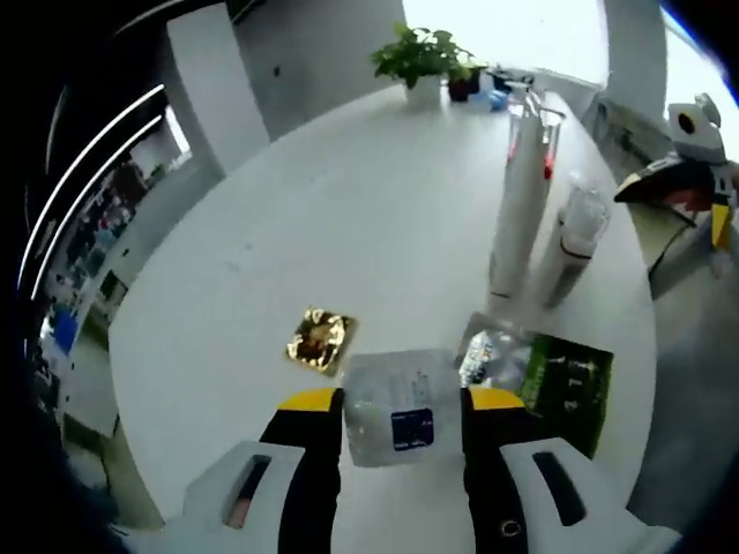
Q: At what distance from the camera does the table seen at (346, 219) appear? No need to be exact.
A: Approximately 0.35m.
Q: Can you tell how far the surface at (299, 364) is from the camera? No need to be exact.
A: Approximately 0.22m.
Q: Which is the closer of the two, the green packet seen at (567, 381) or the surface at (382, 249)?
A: The green packet seen at (567, 381).
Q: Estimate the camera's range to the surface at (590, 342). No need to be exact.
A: Approximately 0.18m.
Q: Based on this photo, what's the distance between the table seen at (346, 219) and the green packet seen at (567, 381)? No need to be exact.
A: Approximately 0.34m.
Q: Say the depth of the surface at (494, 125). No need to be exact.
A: Approximately 0.52m.
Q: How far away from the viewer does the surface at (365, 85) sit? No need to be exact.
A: Approximately 1.84m.
